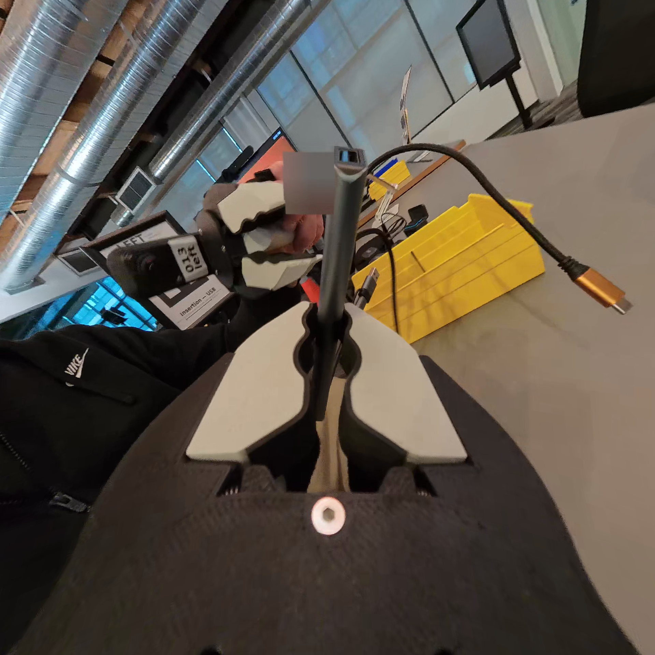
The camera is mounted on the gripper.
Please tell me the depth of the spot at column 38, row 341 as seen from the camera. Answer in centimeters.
Roughly 36.8 cm from the viewpoint.
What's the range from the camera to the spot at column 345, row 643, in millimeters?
Depth: 37 mm.
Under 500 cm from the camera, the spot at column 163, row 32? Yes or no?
Yes
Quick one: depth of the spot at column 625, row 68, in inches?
Around 33.7 in.
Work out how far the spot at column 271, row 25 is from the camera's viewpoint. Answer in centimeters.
Looks like 327.6 cm.
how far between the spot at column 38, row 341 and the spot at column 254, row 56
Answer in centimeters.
Around 460.5 cm.
